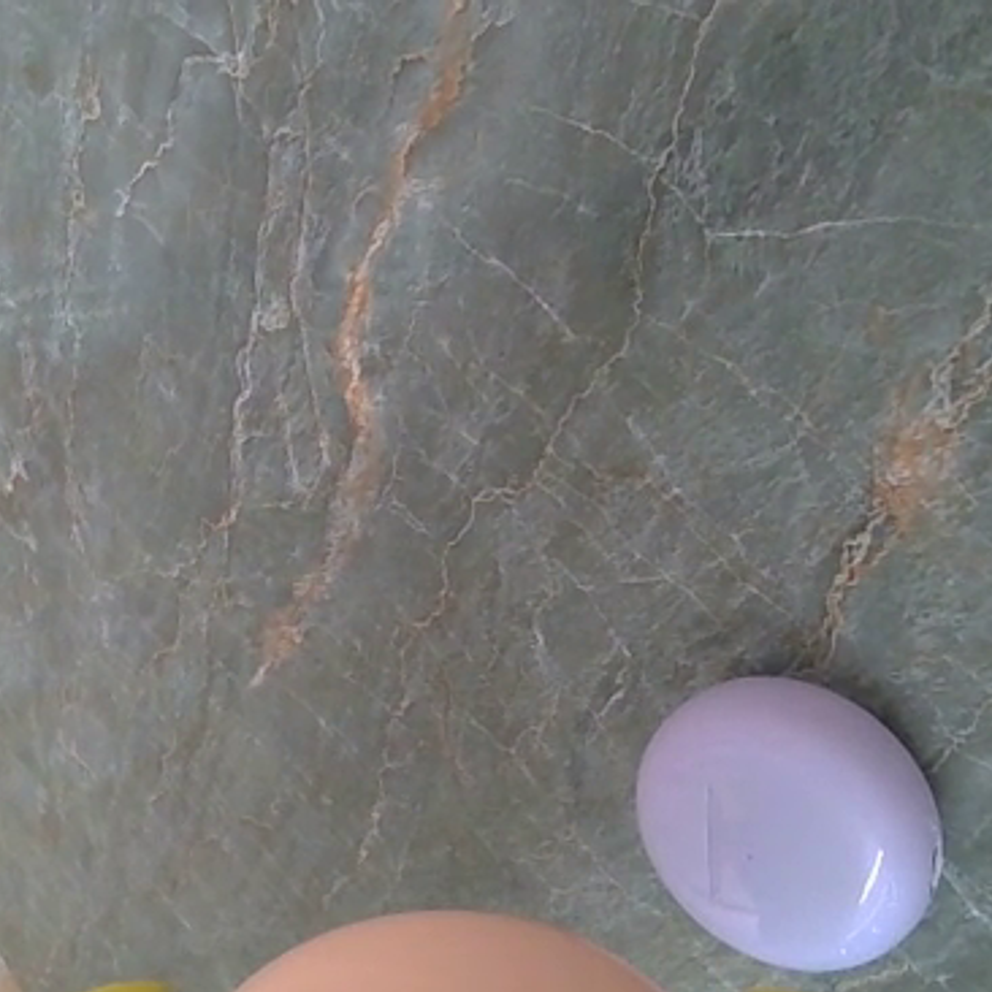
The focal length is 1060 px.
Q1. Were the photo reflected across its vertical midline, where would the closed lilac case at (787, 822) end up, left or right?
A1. left

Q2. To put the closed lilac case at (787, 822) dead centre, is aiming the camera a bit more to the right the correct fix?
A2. yes

